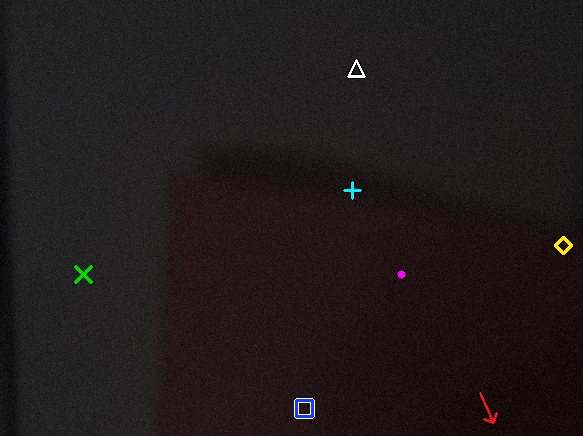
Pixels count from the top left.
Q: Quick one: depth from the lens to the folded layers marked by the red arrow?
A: Roughly 0.077 m.
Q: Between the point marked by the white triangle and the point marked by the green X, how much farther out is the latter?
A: Roughly 0.032 m.
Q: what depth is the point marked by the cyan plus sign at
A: Roughly 0.093 m.
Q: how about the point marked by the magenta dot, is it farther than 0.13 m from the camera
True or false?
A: False.
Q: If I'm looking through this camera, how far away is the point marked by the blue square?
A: Roughly 0.093 m.
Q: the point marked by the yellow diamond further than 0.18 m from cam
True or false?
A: False.
